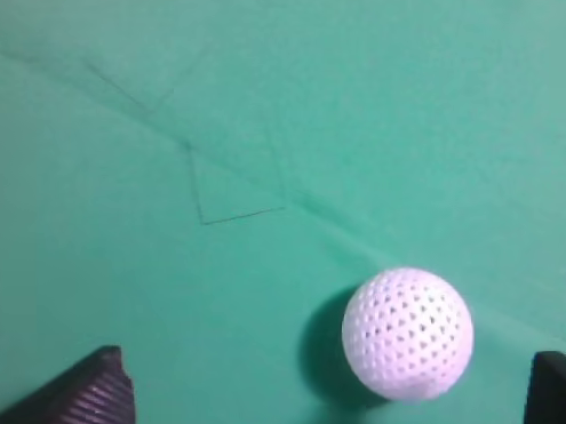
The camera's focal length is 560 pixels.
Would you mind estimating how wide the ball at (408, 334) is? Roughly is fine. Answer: About 0.04 m
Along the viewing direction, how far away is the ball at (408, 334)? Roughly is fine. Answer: About 0.17 m
